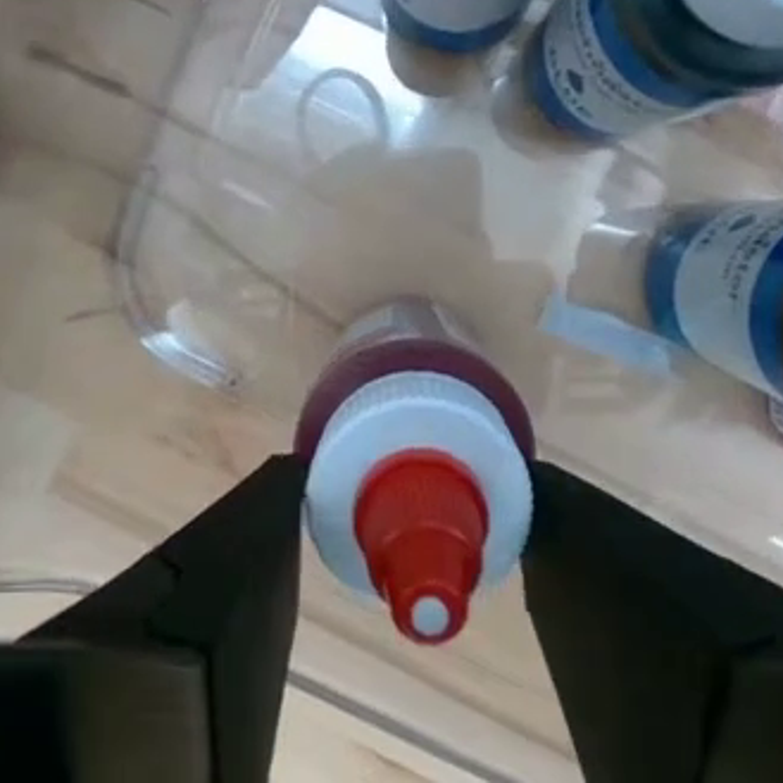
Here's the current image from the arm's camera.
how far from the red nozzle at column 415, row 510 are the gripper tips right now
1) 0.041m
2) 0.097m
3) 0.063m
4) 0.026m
4

